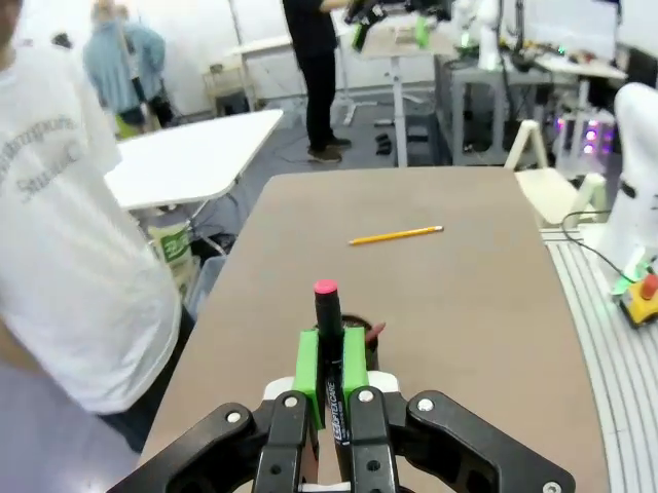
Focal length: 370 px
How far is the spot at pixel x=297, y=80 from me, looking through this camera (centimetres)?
I'd say 377 cm.
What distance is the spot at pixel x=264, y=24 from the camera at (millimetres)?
It's roughly 3475 mm from the lens.
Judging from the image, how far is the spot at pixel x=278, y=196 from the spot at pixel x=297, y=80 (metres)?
My estimate is 3.43 m.
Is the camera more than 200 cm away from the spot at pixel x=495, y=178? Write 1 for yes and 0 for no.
0
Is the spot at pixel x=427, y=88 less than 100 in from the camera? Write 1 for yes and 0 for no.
0
